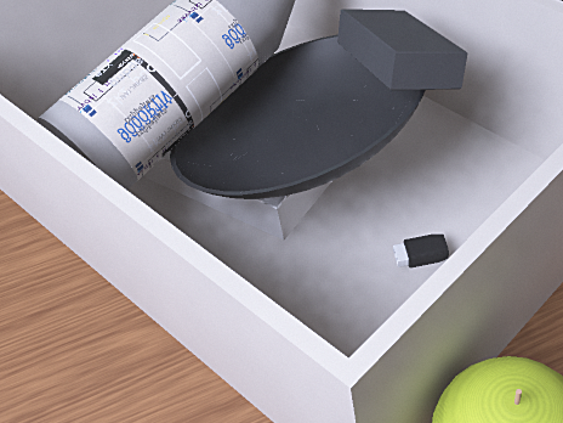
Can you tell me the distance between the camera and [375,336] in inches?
13.30

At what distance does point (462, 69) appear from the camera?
440 mm

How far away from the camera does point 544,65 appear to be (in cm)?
49.0

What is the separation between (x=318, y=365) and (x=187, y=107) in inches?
8.32

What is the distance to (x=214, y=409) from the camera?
0.462m

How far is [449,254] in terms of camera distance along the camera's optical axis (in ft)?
1.650

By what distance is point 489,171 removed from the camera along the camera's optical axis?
542 mm

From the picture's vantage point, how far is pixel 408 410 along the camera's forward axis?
389mm

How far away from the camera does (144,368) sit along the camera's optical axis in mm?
486

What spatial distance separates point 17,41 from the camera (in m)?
0.585

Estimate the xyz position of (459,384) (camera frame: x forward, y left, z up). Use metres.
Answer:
(0.383, -0.084, -0.081)

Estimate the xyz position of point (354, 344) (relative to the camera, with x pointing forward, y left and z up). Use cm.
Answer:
(47.2, -4.2, -7.6)

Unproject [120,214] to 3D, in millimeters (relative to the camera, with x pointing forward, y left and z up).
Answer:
(410, 77, -2)
